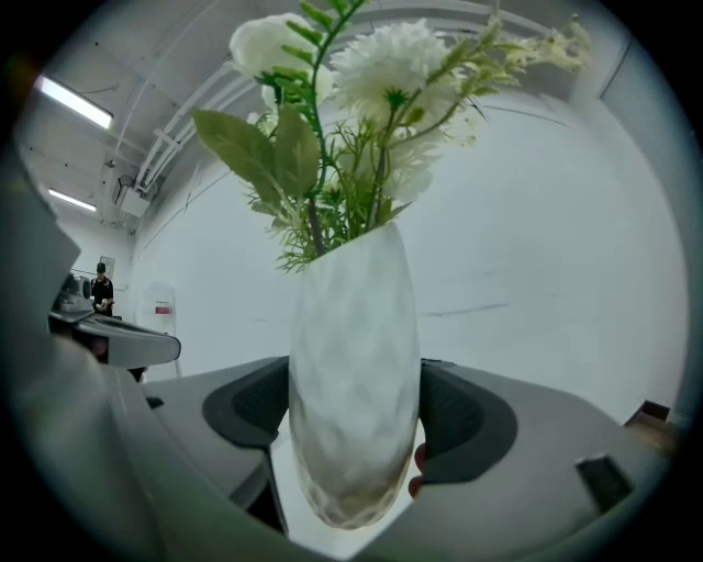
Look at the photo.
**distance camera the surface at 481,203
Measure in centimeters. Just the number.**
54.3

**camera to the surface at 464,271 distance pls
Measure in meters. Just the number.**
0.533

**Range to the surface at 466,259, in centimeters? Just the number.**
53.7

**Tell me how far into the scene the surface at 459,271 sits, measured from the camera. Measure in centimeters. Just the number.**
53.8

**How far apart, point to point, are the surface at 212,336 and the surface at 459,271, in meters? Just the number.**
1.372

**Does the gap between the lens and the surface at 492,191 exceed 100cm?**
No.

